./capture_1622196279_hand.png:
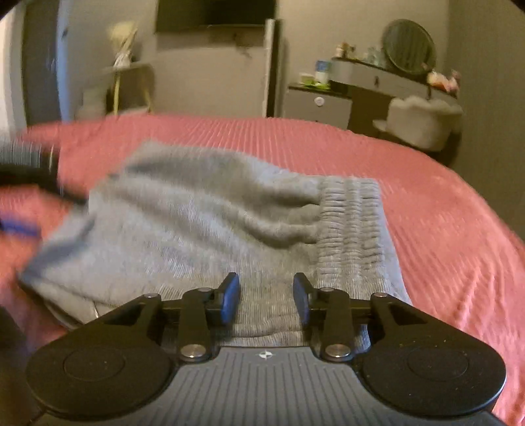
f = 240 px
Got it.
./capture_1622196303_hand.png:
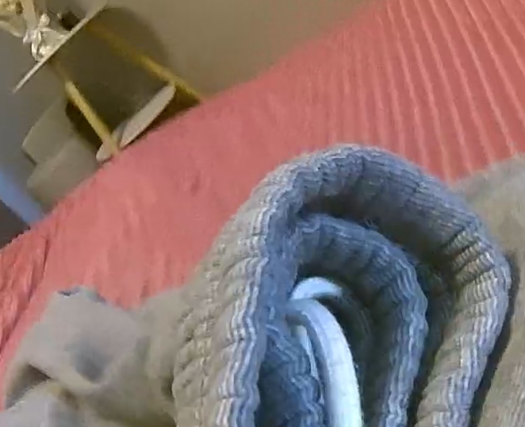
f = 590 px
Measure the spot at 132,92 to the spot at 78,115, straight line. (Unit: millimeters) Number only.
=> 231
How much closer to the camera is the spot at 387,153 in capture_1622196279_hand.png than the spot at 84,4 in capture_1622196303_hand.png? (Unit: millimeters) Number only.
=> 1572
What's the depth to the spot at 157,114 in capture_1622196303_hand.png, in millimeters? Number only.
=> 2144
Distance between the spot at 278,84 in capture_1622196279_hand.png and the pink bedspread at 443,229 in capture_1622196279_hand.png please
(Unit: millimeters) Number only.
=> 1583
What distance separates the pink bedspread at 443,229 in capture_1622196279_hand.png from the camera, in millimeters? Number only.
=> 329
